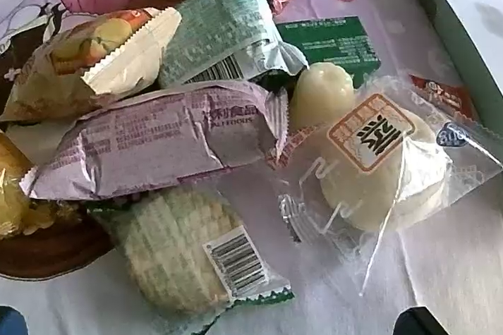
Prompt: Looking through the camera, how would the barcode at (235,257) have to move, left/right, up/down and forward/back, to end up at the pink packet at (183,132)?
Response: left by 2.0 cm, up by 4.7 cm and back by 0.9 cm

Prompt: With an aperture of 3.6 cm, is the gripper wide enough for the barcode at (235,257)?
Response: yes

